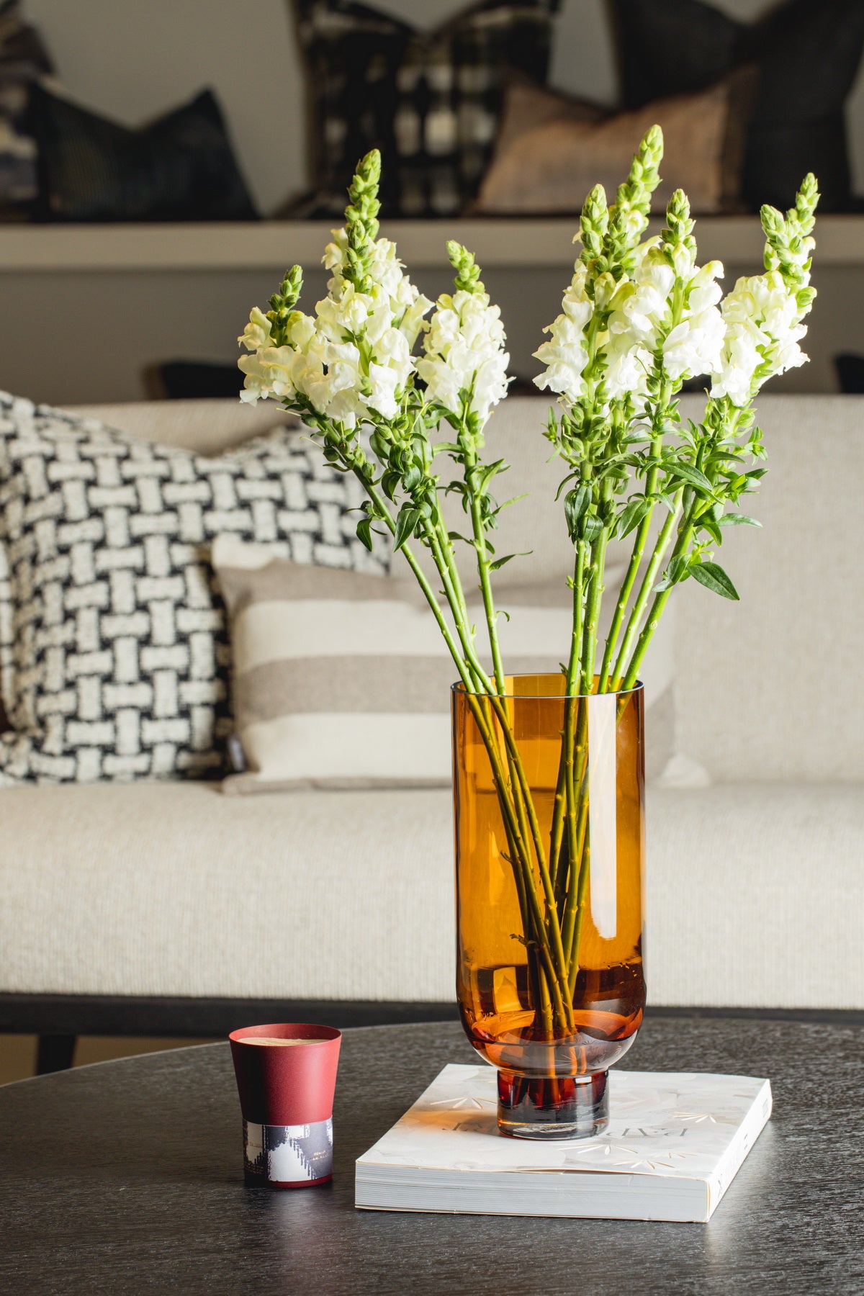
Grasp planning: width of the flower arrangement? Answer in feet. 1.1 feet
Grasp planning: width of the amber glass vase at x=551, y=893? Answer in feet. 0.4 feet
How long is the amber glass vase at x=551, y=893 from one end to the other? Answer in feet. 1.0 feet
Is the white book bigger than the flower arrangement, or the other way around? the flower arrangement
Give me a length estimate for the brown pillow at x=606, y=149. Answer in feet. 1.4 feet
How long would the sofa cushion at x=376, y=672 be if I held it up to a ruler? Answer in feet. 1.6 feet
